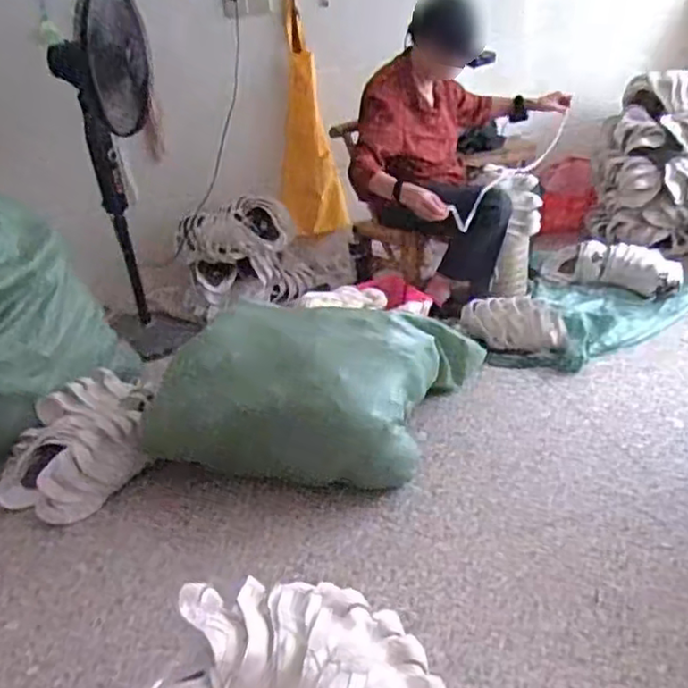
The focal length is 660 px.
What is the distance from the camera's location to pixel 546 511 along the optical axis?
1380 mm

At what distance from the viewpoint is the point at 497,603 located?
47.50 inches

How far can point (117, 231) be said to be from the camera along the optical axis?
213.6cm

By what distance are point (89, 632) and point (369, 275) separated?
1.446 m

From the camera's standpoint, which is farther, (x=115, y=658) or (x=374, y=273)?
(x=374, y=273)

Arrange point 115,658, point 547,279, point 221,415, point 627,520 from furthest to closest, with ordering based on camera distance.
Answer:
point 547,279, point 221,415, point 627,520, point 115,658

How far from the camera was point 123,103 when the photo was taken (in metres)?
1.930

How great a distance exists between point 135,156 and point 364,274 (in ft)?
2.818

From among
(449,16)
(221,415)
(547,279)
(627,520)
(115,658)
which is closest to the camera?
(115,658)

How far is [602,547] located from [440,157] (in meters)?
1.291

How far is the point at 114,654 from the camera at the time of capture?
1192mm

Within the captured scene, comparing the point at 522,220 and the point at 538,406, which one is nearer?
the point at 538,406

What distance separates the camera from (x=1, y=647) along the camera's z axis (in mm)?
1219

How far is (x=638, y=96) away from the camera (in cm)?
237.5

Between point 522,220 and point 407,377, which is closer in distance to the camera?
point 407,377

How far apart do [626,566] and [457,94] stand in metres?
1.546

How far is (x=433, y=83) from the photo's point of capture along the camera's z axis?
202.5cm

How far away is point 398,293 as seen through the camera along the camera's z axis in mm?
2150

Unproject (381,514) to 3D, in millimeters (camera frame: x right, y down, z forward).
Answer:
(82, 369, 1424)

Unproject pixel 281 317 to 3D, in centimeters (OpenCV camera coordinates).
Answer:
(-13.6, -5.7, 143.5)

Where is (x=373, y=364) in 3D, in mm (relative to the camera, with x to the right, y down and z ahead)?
(62, 45, 1415)

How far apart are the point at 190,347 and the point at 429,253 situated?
0.935 metres

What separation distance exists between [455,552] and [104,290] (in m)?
1.392
